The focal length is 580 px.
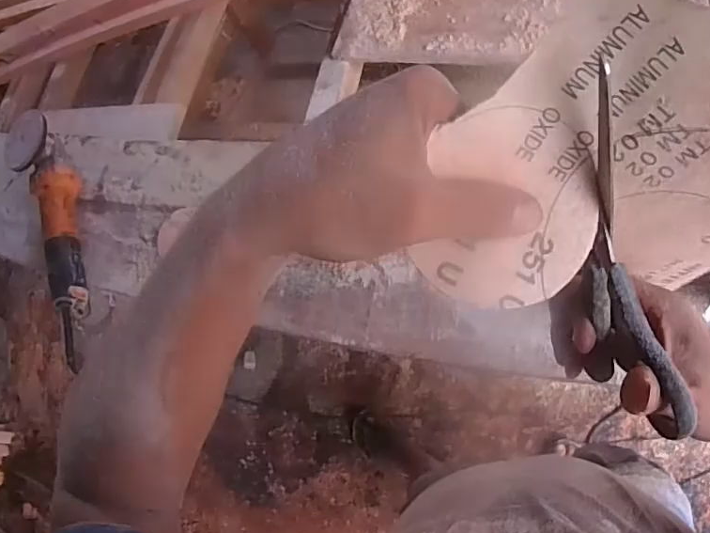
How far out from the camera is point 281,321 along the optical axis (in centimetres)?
62.0

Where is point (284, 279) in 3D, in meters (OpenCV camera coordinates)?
(-0.078, 0.014, 0.635)

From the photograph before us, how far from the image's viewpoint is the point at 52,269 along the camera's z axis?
2.240 ft

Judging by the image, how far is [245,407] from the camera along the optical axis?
1.485 metres

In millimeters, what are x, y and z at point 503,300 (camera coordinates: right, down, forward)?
(61, 15, 235)

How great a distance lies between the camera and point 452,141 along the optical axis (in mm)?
216

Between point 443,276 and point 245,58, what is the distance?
5.755 ft

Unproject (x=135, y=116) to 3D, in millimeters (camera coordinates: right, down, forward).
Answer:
(-348, -215, 822)

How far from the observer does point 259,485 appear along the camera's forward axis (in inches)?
56.52

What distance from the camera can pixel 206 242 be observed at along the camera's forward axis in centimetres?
21.8

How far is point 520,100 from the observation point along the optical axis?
8.33 inches

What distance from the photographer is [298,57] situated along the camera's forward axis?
187.7 centimetres

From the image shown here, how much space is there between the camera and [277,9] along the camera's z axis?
176.1cm
